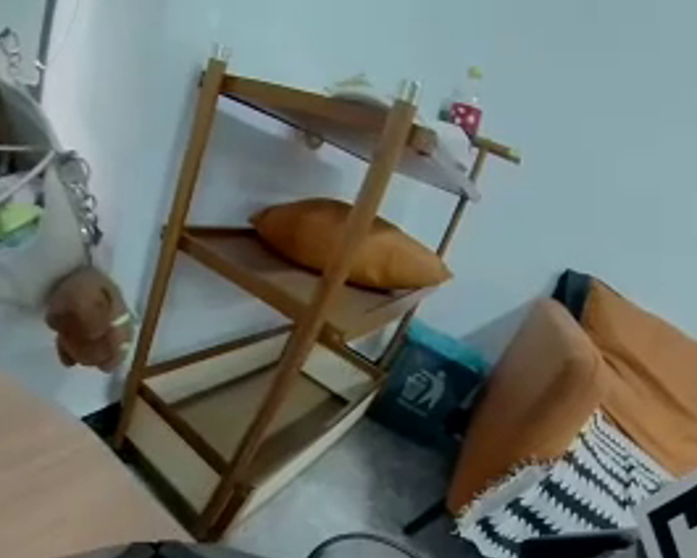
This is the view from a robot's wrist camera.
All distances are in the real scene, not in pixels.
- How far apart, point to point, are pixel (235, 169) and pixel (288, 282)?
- Roughly 0.223 metres.
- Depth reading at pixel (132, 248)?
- Its depth is about 0.485 metres.
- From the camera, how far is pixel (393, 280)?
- It's 0.793 metres away.
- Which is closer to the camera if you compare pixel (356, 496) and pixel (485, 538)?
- It looks like pixel (485, 538) is nearer.
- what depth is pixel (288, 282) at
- Looks like 0.583 metres.
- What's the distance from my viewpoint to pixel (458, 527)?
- Maybe 0.681 metres.
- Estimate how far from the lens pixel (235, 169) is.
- Looks like 0.655 metres.
